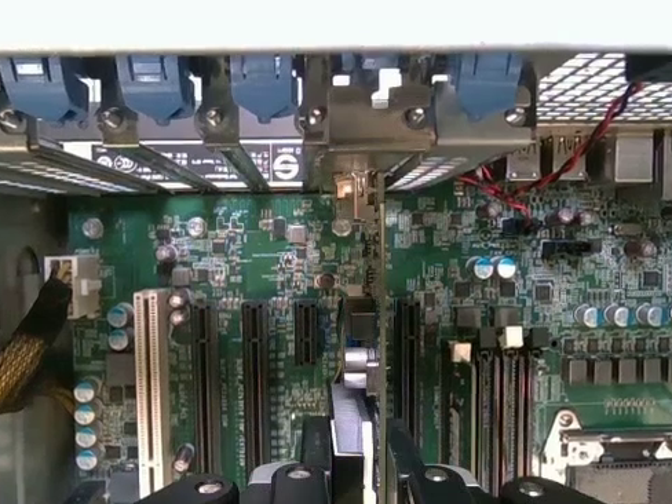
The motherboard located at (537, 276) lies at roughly 22.5 centimeters from the camera.
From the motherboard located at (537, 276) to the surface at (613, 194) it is 4.5 centimeters.
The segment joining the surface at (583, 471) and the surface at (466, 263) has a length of 10.0 centimeters.
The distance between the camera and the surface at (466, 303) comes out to 22.4 centimeters.
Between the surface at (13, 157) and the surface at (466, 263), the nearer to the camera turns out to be the surface at (13, 157).
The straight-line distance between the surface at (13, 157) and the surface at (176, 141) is 3.8 centimeters.
